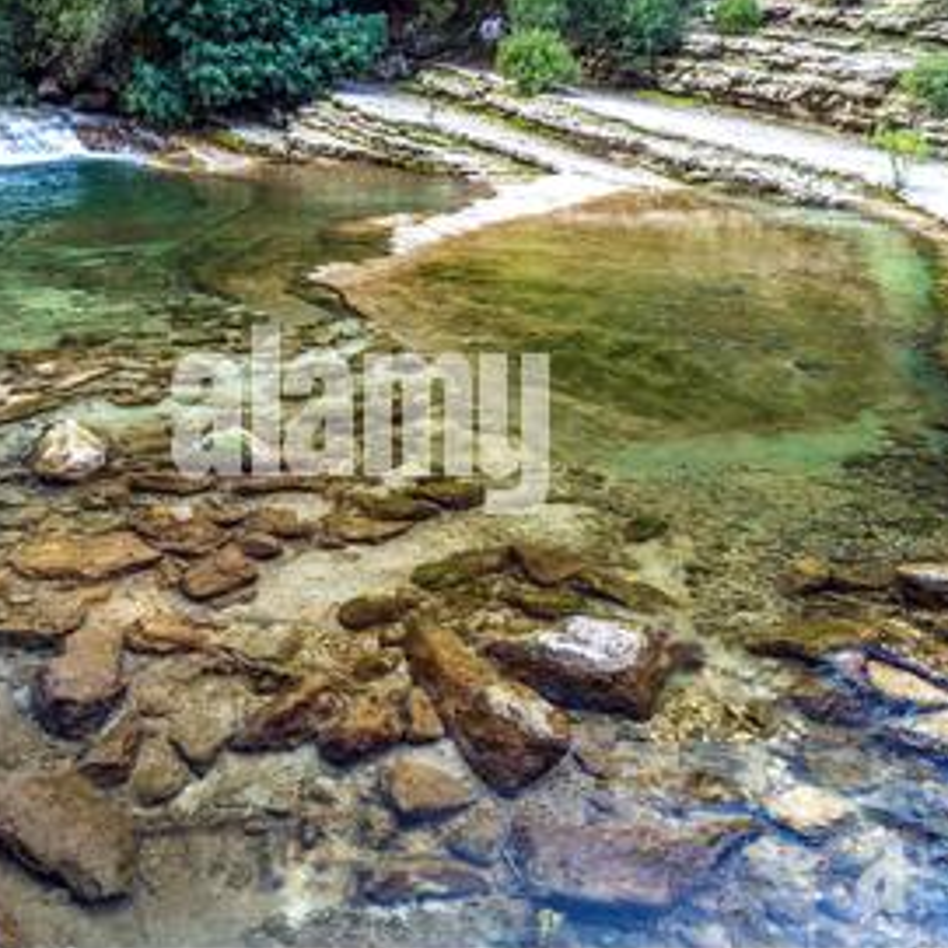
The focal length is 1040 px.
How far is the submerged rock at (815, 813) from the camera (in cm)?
422.3
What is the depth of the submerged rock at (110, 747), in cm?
444.9
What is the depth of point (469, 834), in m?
4.113
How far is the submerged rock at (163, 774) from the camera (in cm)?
437.5
